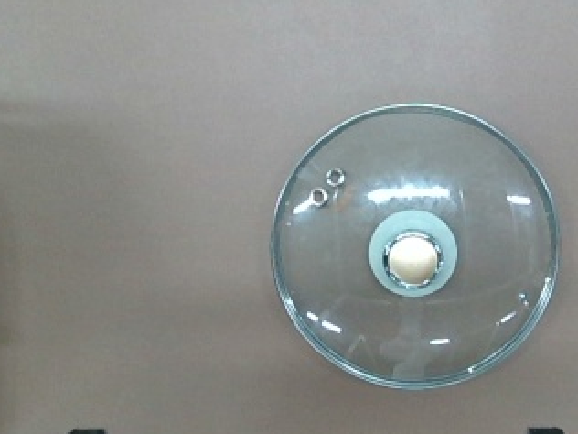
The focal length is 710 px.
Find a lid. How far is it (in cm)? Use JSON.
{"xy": [414, 242], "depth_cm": 54.6}
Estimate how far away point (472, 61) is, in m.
0.588
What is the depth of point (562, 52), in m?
0.584
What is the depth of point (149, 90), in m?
0.603
